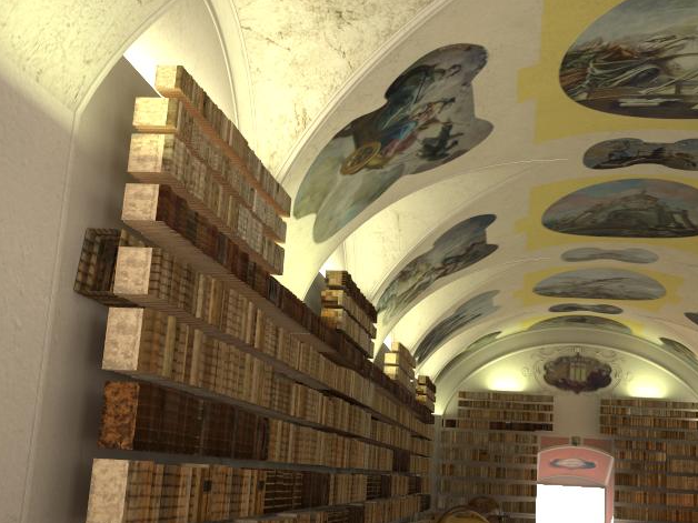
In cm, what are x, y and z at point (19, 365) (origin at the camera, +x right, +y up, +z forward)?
(-214, -68, 653)

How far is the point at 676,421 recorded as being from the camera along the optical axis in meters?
33.8

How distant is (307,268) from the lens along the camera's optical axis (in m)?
14.4

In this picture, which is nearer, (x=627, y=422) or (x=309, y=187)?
(x=309, y=187)

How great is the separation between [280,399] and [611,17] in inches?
240

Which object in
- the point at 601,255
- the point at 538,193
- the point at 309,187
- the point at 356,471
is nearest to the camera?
the point at 309,187

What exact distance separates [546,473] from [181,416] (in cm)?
3121

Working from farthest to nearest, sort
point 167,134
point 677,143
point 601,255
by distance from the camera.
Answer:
point 601,255, point 677,143, point 167,134

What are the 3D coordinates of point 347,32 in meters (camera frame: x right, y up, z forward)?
(-0.02, 2.52, 10.87)

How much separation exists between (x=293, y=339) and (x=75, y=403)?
4.58 m

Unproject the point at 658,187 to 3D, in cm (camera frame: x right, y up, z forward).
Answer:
(598, 144, 1878)

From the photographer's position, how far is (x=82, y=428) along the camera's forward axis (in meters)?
7.72

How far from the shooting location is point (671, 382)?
3495 cm

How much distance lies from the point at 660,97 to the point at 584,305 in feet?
59.2

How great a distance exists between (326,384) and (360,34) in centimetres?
538

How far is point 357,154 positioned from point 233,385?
15.1 ft

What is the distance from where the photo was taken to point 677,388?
3490 cm

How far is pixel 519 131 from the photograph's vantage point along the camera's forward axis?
1530 cm

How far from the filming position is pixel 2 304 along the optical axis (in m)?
6.30

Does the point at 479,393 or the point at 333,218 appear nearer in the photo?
the point at 333,218

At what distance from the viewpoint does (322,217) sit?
13786 millimetres

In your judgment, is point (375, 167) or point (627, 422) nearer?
point (375, 167)

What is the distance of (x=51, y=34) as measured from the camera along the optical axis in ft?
21.7
